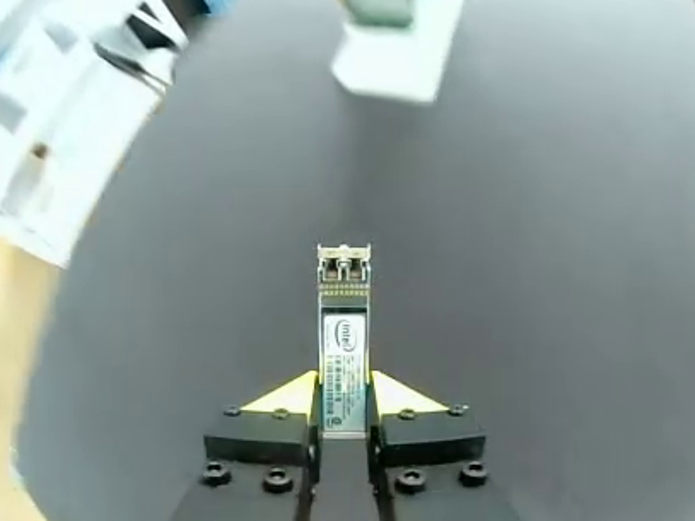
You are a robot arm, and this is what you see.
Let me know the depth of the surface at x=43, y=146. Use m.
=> ~0.931m
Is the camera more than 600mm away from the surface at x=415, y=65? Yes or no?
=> no
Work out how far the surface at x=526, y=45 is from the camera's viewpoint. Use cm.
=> ~26.5cm
